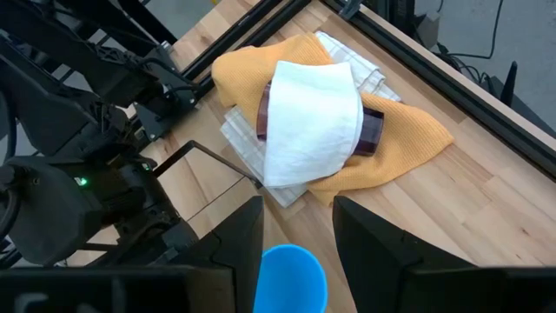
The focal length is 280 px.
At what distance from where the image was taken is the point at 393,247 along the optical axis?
0.221 ft

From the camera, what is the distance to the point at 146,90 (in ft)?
1.631

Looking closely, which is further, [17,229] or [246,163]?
[246,163]

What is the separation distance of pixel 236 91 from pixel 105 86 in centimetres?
19.9

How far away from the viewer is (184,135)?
1.833 ft

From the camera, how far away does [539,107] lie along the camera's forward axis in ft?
3.554

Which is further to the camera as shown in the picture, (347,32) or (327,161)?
(347,32)

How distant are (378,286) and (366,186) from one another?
33.0 cm

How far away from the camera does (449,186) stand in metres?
0.368

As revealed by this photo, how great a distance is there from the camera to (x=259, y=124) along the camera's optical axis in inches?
14.81

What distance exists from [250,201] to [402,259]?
0.053m

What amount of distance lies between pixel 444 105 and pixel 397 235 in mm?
399

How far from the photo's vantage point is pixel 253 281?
0.082m

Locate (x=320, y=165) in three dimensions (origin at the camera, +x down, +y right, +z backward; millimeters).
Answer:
(9, 58, -364)

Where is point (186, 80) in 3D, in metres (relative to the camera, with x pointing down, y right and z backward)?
(-0.151, -0.172, -0.547)

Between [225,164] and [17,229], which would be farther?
[225,164]

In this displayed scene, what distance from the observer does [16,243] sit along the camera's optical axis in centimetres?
20.1

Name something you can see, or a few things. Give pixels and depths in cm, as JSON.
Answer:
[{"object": "purple tumbler", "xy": [373, 129], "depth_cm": 35.8}, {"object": "white cloth", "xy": [313, 117], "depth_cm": 35.4}]
